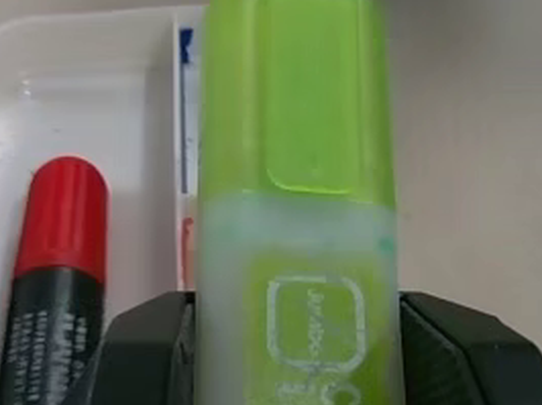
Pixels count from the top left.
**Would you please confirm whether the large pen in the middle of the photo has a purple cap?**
No, its cap is light green

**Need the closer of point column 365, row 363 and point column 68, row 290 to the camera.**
point column 365, row 363

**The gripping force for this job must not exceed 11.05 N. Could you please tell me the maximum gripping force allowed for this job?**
11.05 N

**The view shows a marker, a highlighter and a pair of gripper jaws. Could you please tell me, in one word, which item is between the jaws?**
Highlighter

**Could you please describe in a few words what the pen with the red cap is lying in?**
In a white tray

